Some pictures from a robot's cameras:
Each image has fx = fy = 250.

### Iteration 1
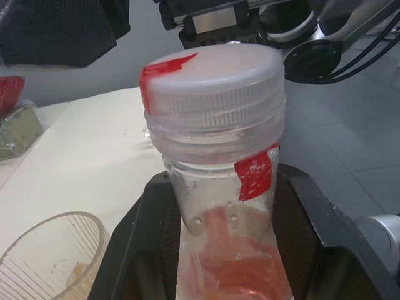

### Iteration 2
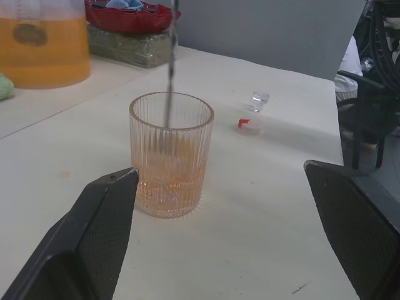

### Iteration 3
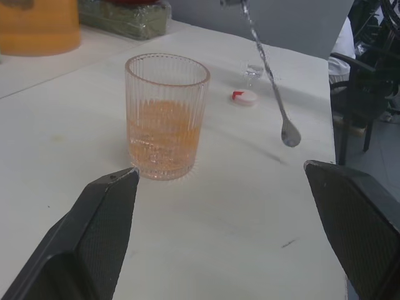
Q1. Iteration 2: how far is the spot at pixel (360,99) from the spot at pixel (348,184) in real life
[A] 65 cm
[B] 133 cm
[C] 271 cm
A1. [B]

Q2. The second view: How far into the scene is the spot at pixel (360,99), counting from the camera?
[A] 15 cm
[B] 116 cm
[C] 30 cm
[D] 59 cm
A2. [B]

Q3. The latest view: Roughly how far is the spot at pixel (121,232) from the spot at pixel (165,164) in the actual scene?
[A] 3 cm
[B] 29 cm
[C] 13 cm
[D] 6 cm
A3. [C]

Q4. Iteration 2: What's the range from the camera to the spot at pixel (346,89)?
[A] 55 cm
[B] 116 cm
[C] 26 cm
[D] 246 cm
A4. [B]

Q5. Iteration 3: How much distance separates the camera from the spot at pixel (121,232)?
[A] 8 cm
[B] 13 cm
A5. [A]

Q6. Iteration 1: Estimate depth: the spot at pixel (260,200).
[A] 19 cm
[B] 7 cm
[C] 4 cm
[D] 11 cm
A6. [B]

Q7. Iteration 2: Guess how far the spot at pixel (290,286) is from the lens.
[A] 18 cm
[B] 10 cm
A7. [A]

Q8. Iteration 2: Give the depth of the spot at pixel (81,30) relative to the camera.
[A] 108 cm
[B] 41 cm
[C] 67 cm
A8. [B]

